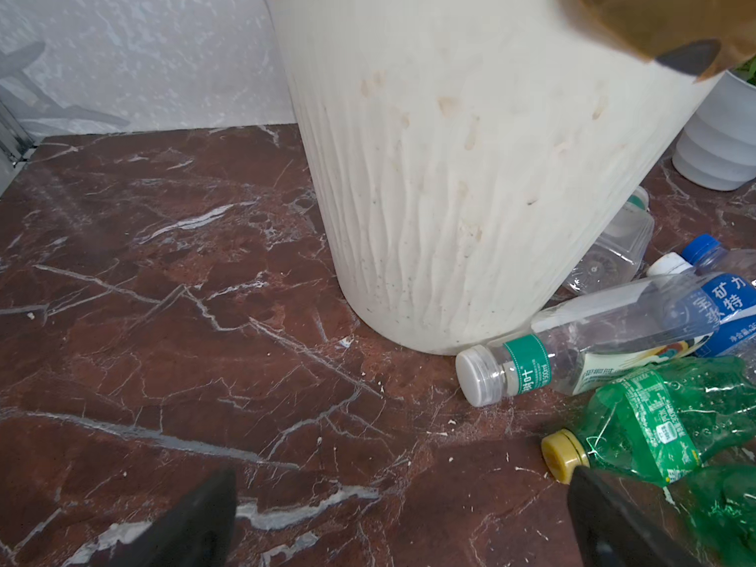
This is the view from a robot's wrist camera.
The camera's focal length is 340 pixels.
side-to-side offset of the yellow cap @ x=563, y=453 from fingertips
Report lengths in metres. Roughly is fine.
right by 0.11 metres
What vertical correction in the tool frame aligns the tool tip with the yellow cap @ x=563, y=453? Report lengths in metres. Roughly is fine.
down by 0.10 metres
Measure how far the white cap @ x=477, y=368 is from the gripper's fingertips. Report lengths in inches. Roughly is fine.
about 6 inches
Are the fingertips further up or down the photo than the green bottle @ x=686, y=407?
down
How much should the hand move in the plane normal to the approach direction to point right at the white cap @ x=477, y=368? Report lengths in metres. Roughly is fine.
right by 0.06 metres, then down by 0.06 metres
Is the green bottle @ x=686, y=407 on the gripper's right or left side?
right
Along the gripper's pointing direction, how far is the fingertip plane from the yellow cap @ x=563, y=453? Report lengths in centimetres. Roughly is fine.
about 9 centimetres
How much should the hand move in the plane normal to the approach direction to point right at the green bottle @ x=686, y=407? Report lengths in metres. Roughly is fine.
right by 0.20 metres, then down by 0.08 metres
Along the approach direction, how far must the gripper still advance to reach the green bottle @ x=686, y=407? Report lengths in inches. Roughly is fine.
about 4 inches
